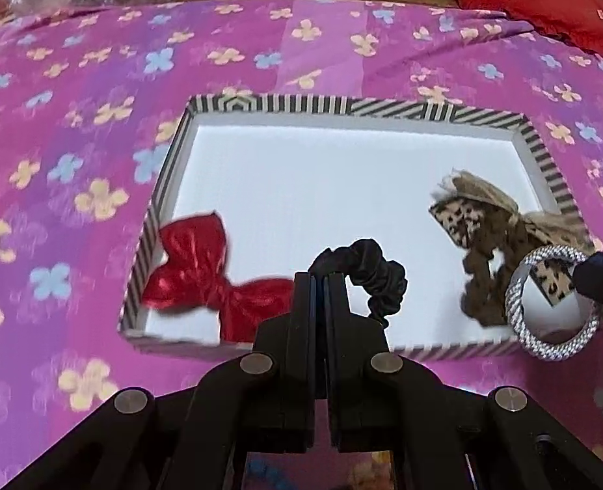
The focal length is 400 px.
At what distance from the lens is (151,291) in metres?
0.24

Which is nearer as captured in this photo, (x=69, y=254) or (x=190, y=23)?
(x=69, y=254)

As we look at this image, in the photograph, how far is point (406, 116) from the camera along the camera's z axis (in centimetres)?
35.1

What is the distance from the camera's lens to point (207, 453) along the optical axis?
59mm

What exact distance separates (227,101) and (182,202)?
0.10 metres

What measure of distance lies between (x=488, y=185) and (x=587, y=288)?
144 millimetres

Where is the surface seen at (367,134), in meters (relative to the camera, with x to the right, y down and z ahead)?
(0.062, -0.103, 0.362)

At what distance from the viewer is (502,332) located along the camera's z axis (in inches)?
9.93

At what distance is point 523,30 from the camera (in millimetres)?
542

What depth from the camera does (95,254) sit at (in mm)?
285

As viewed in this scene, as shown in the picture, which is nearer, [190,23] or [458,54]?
[458,54]

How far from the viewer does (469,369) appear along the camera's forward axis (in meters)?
0.24

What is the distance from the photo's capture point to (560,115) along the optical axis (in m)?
0.41

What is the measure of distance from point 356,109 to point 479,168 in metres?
0.13

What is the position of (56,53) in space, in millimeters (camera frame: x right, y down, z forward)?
(-375, -272, 470)

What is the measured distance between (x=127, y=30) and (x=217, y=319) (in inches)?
19.20

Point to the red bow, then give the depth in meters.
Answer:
[203,280], 0.251 meters

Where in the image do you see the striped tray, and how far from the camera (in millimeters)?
(353, 107), 345 millimeters

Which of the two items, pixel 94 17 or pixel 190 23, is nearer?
pixel 190 23

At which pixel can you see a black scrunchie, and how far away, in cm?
[373, 270], 14.2 cm

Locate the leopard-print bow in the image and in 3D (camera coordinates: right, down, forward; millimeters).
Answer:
(490, 228), at (138, -9, 272)
